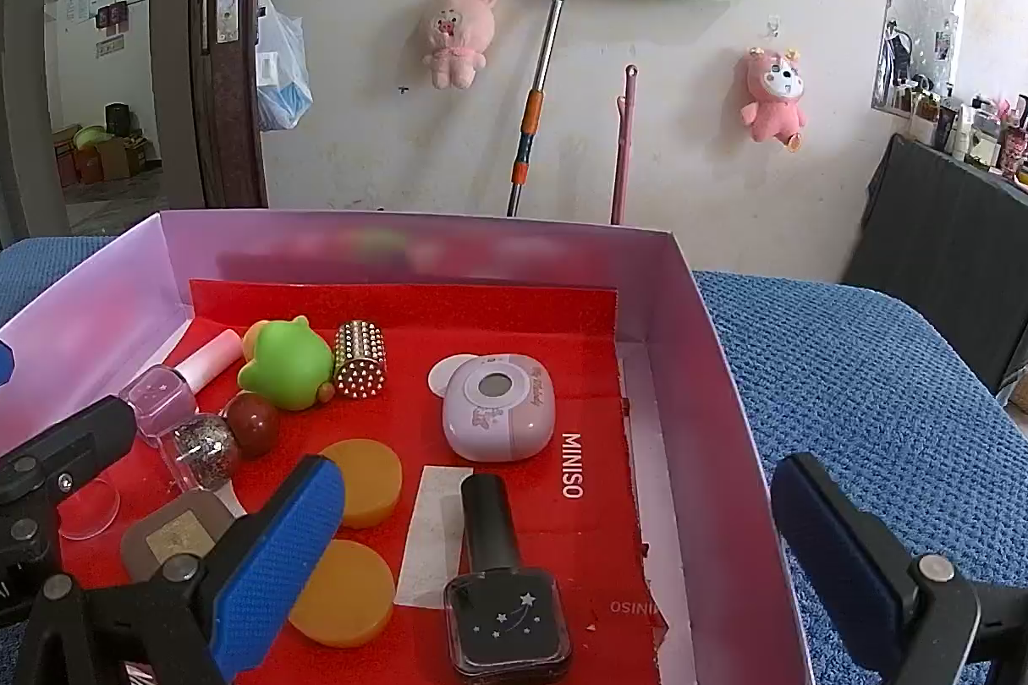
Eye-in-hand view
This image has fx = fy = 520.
### The gold studded cylinder or the blue textured cloth located at 843,377: which one is farther away from the camera?
The blue textured cloth.

### Give an estimate of the distance between the gold studded cylinder located at 359,347 and the blue textured cloth located at 843,377.
26.5 centimetres.

### teleop here, will the lilac gadget located at 500,400 fit between the pads at 3 centimetres open? Answer yes or no.
No.

### Quick one: depth of the black nail polish bottle?
12.9 centimetres.

